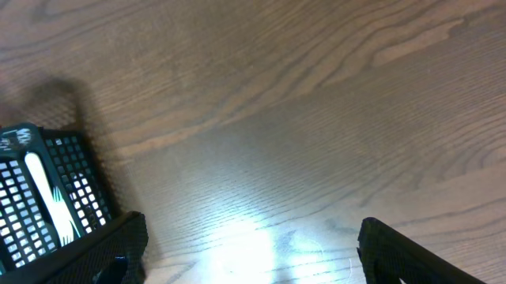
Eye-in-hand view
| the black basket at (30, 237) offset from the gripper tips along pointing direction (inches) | 7.9 |
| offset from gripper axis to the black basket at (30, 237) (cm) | left 31.7; down 20.7 |
